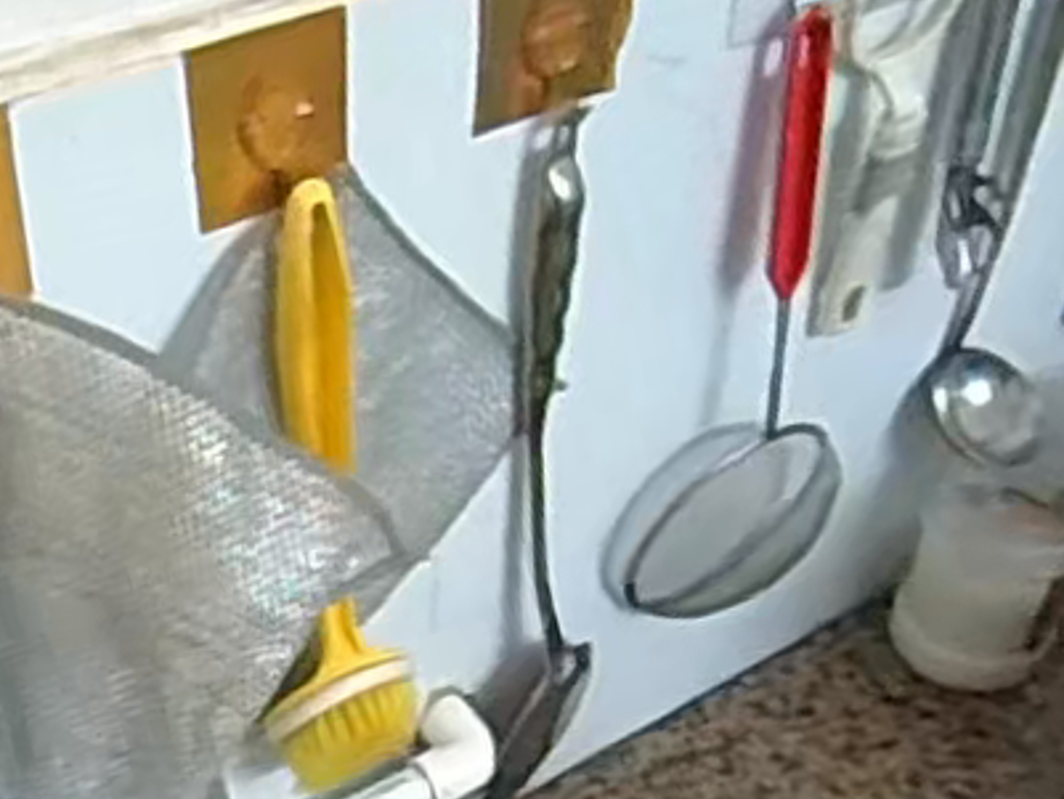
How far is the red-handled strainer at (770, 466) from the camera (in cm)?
75.2
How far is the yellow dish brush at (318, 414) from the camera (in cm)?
61.3
